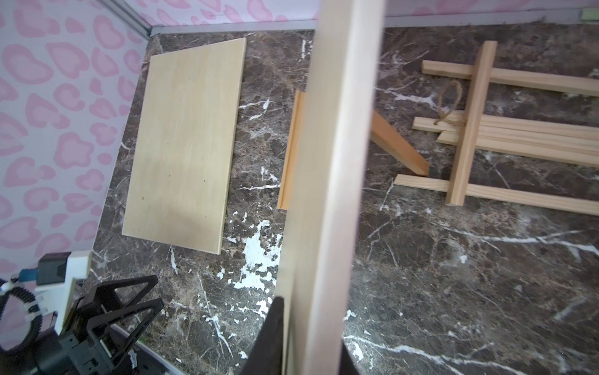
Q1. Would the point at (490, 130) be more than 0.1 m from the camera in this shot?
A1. yep

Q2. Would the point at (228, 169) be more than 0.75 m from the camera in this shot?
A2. nope

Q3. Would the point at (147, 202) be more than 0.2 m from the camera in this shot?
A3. yep

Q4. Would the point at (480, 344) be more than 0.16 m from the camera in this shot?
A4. yep

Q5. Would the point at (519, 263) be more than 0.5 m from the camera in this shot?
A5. nope

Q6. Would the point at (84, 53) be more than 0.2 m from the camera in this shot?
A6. yep

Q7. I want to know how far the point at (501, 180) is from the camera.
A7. It's about 0.302 m away.

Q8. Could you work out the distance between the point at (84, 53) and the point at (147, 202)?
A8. Around 0.395 m, point to point.

